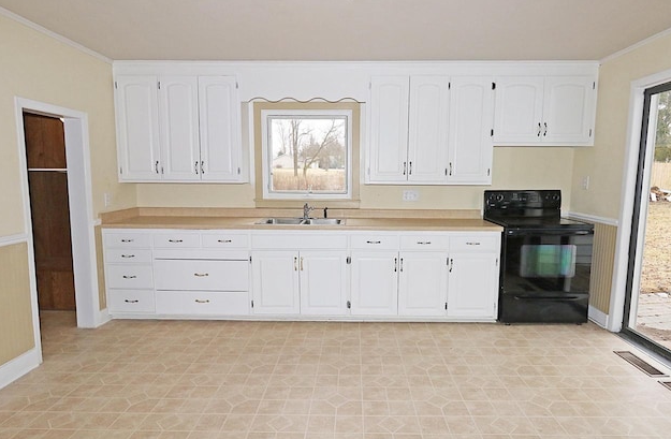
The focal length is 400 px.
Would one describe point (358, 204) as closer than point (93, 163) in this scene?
No

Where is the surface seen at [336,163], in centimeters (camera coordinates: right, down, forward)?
(1, -58, 414)

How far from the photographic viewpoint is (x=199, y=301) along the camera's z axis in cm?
367

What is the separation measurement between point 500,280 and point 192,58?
3.45 metres

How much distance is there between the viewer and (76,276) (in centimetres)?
355

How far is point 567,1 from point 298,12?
1.64 meters

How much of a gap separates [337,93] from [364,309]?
203 cm

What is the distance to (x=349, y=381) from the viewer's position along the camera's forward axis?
2645 millimetres

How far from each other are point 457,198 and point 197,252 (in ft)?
8.67

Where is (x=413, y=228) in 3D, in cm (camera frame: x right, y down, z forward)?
(69, 8, 352)

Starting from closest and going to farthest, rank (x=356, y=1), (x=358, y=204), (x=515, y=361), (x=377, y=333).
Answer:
(x=356, y=1) < (x=515, y=361) < (x=377, y=333) < (x=358, y=204)

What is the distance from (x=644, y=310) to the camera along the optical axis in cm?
332

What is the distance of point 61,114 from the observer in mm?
3120

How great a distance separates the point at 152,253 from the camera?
143 inches

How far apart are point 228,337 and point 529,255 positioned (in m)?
2.72

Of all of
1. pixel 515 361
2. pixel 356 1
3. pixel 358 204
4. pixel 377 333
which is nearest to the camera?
pixel 356 1

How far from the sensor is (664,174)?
10.2 ft

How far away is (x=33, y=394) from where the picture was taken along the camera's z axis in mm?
2497

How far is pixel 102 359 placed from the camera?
2.97 m

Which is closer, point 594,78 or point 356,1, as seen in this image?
point 356,1

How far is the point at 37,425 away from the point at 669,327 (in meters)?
4.36

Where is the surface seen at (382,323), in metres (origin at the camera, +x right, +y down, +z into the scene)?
(0.44, 0.96, 3.67)

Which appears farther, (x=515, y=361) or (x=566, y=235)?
(x=566, y=235)
